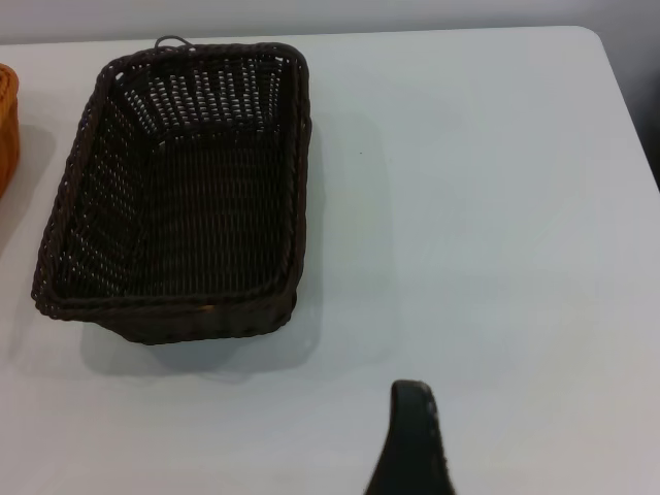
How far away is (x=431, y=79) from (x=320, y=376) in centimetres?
35.1

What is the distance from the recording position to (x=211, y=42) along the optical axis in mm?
730

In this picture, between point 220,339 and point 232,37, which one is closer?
point 220,339

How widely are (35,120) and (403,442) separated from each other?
25.67 inches

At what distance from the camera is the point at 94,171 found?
1.700ft

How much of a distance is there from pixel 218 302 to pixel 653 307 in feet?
1.154

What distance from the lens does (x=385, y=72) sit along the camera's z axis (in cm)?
67.4

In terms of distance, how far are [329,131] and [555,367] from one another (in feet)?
1.009

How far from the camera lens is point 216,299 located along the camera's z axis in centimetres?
42.2

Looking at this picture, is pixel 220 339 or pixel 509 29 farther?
pixel 509 29

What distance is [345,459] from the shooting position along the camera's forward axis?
456 millimetres

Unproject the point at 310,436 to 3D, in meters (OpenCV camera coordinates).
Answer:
(-0.010, 0.136, 0.465)

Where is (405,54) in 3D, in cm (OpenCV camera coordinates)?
(8.9, -21.7, 68.9)

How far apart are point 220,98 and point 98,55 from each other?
18.9 cm

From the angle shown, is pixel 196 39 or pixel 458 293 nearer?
pixel 458 293

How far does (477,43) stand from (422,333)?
36.1cm

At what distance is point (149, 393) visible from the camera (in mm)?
487

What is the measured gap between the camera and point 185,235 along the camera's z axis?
0.562 meters

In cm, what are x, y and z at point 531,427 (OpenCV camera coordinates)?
(15.2, 12.8, 46.4)

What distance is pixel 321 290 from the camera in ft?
1.745

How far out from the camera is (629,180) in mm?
587
